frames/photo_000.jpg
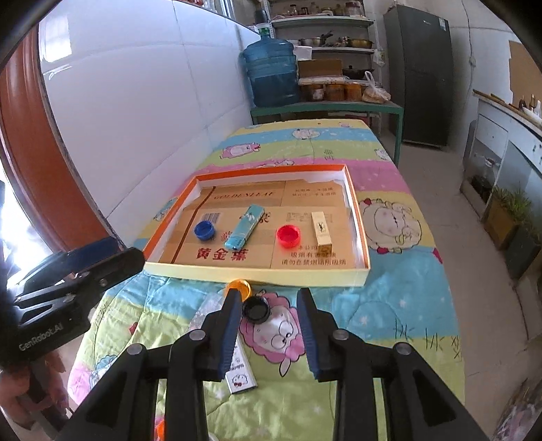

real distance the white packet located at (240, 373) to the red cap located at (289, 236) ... 0.183 meters
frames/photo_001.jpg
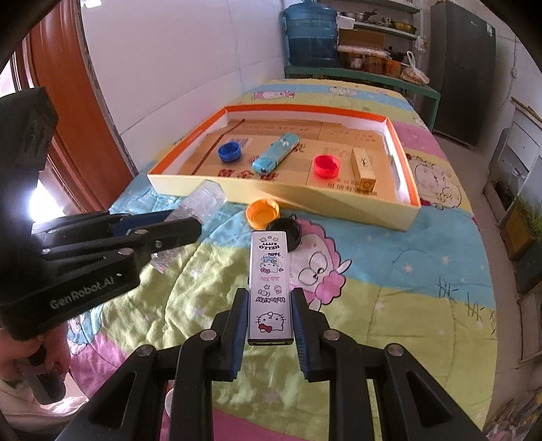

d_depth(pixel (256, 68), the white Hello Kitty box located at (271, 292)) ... 0.508 meters
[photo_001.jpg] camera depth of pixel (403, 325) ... 0.122 meters
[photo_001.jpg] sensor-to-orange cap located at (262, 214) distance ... 0.200 meters
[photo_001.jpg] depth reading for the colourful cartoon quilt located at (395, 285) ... 0.145 meters
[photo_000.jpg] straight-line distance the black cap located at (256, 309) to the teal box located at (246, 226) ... 0.125 meters
